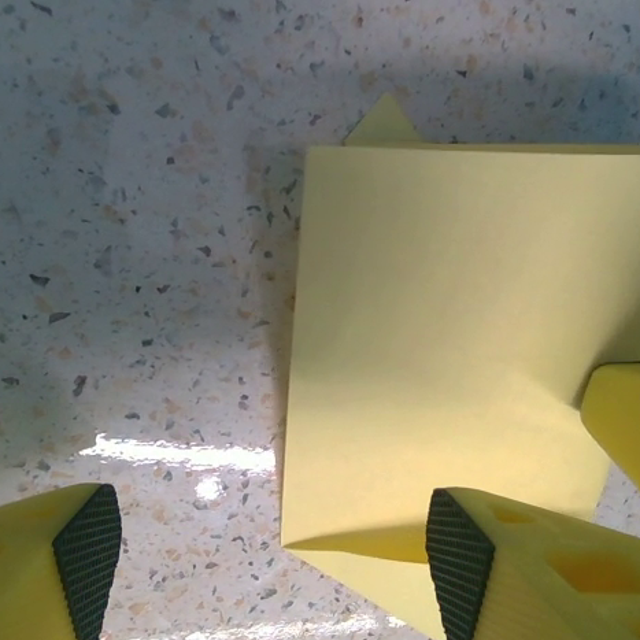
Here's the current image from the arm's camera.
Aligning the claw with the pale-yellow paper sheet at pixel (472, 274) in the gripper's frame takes 1.7 in to the right and 1.1 in up.
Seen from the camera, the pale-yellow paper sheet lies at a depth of 4.5 in.
